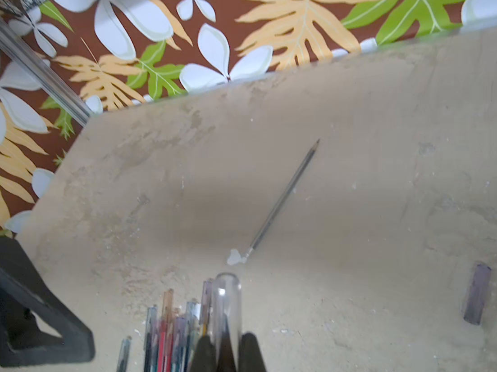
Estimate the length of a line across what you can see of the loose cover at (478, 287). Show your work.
Physical size ≈ 4.9 cm
Opposite edges: (470, 323), (485, 263)
Apparent size = √((485 − 470)² + (323 − 263)²) = 62 px
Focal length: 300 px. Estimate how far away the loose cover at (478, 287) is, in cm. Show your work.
Depth = focal length × physical size ÷ apparent size = 300 × 4.9 ÷ 62 = 23.7 cm
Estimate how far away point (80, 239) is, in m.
0.557
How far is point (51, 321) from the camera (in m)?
0.142
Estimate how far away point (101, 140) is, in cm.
73.1
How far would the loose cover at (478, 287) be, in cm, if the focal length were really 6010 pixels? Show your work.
Depth = focal length × physical size ÷ apparent size = 6010 × 4.9 ÷ 62 = 475.0 cm
